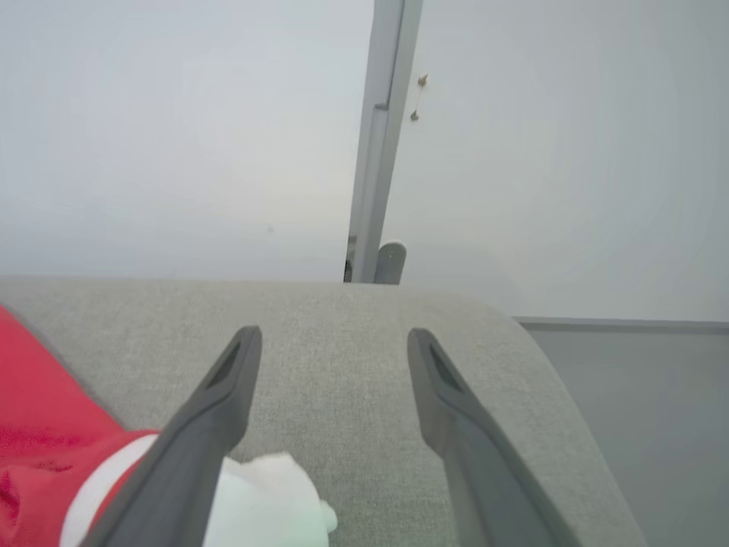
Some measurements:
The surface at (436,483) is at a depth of 24.2 centimetres.
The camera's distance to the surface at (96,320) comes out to 28.3 centimetres.
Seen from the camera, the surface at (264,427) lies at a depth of 24.1 centimetres.
